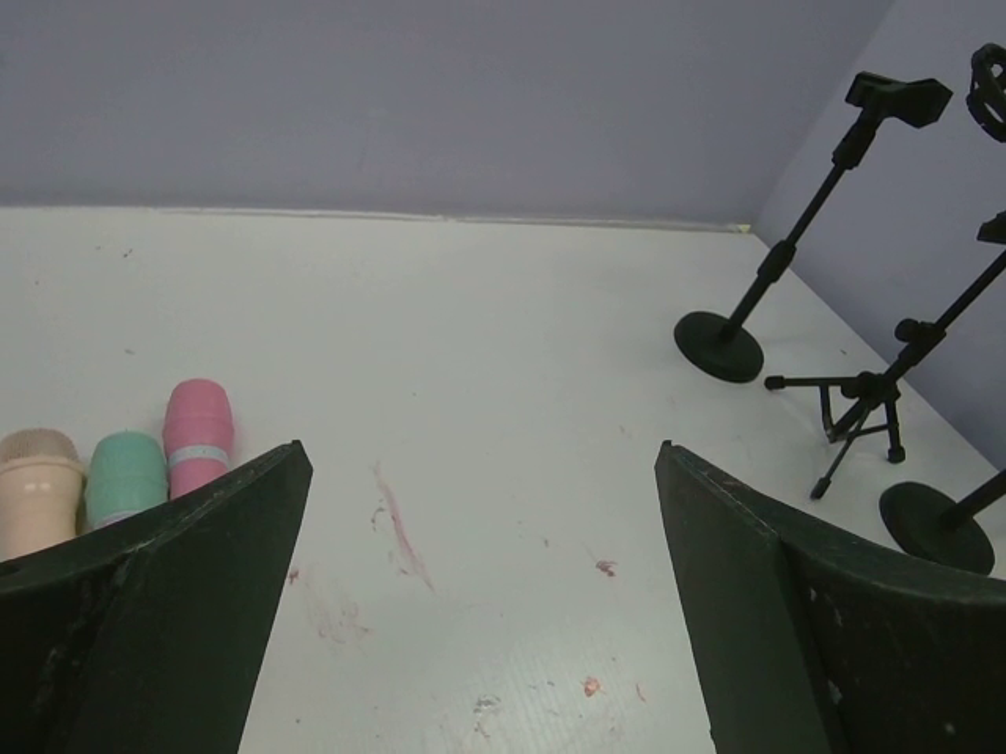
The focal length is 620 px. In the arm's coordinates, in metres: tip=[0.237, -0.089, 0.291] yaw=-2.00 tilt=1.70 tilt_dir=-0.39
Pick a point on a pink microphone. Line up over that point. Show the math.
Pink microphone: pixel (197, 420)
Spot straight below the gripper: below the picture
Error right in the picture ≈ -0.146 m
Error up in the picture ≈ 0.189 m
Picture right, in the arm's axes = (cos(yaw), sin(yaw)) = (cos(-2.00), sin(-2.00)) = (-0.416, -0.909)
Picture up, in the arm's axes = (-sin(yaw), cos(yaw)) = (0.909, -0.416)
Move = error right * picture right + error up * picture up = -0.146 * (-0.416, -0.909) + 0.189 * (0.909, -0.416) = (0.233, 0.054) m
New position = tip + move = (0.237, -0.089) + (0.233, 0.054) = (0.470, -0.035) m
Distance to move = sqrt(0.233^2 + 0.054^2) = 0.239 m
Lined up before moving (within 0.02 m)? 0.239 >= 0.02, so no
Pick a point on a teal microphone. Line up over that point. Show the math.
Teal microphone: pixel (128, 483)
Spot straight below the gripper: below the picture
Error right in the picture ≈ -0.166 m
Error up in the picture ≈ 0.132 m
Picture right, in the arm's axes = (cos(yaw), sin(yaw)) = (cos(-2.00), sin(-2.00)) = (-0.416, -0.909)
Picture up, in the arm's axes = (-sin(yaw), cos(yaw)) = (0.909, -0.416)
Move = error right * picture right + error up * picture up = -0.166 * (-0.416, -0.909) + 0.132 * (0.909, -0.416) = (0.189, 0.096) m
New position = tip + move = (0.237, -0.089) + (0.189, 0.096) = (0.426, 0.007) m
Distance to move = sqrt(0.189^2 + 0.096^2) = 0.212 m
Lined up before moving (within 0.02 m)? 0.212 >= 0.02, so no
